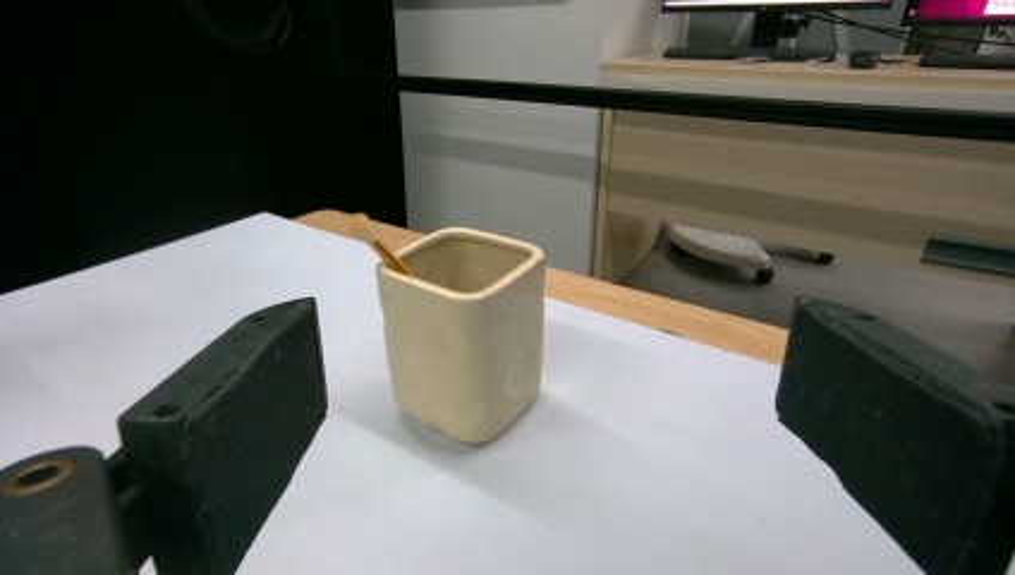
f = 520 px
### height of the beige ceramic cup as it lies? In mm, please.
I'd say 107 mm.

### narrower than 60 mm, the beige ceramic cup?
No

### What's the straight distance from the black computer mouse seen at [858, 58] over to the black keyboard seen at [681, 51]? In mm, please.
I get 450 mm.

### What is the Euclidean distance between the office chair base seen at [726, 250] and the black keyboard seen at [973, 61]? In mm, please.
Roughly 827 mm in a straight line.

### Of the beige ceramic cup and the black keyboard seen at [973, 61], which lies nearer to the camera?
The beige ceramic cup is closer to the camera.

